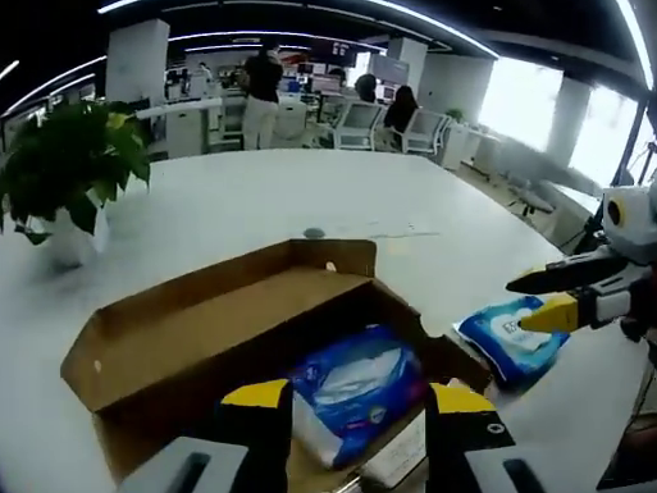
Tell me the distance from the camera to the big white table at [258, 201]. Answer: roughly 0.580 m
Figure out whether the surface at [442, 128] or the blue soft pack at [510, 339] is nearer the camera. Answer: the blue soft pack at [510, 339]
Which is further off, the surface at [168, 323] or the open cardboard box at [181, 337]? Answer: the surface at [168, 323]
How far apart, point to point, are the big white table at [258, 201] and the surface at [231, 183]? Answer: roughly 0.134 m
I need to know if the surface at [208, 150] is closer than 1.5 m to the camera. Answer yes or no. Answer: no
